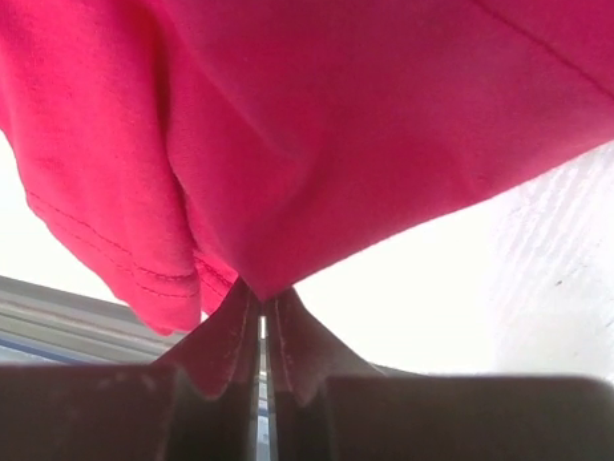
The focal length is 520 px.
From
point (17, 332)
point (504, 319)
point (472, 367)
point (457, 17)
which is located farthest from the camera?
point (17, 332)

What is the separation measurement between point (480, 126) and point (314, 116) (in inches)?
1.35

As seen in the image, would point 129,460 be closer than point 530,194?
Yes

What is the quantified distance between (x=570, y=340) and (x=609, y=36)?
12.5cm

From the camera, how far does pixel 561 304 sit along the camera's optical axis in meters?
0.167

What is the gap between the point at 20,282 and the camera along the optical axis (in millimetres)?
256

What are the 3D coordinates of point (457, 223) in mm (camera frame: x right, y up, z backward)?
(42, 2, -148)

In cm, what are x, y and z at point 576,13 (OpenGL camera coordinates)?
(4.3, 3.5, -8.6)

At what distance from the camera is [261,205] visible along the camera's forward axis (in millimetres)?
130

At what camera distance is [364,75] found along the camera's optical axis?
4.15 inches

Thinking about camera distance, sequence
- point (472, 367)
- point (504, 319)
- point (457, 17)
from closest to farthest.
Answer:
point (457, 17), point (504, 319), point (472, 367)

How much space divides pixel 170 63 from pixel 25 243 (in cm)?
14.6

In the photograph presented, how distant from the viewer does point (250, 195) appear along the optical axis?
0.425 ft

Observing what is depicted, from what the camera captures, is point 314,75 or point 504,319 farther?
point 504,319

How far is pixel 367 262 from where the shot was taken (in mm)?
173

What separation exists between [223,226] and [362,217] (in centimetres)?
3.6

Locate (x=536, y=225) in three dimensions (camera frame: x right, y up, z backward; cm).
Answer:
(6.0, 0.2, -14.2)

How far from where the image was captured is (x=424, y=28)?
0.095m

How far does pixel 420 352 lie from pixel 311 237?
10.6 centimetres

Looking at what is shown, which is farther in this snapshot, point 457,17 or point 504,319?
point 504,319

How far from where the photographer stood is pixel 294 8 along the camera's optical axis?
9.7 centimetres

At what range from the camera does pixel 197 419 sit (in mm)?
41
